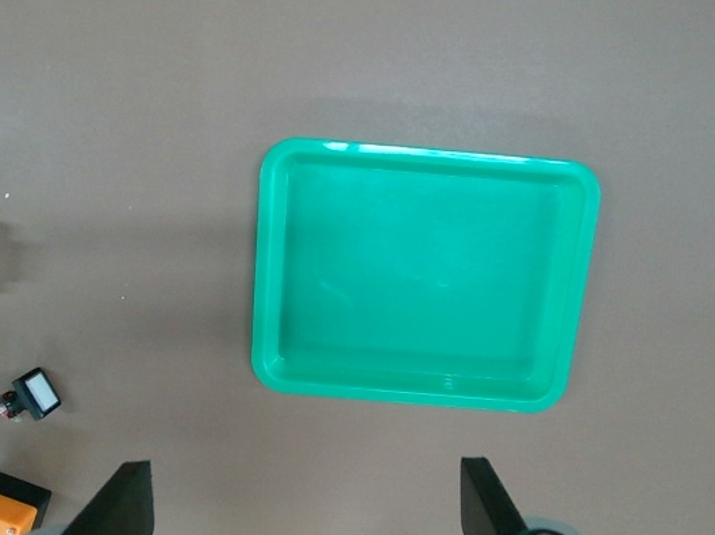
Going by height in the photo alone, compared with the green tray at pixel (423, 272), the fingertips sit lower.
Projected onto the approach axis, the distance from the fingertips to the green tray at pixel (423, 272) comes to 15 inches.
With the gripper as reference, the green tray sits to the right.
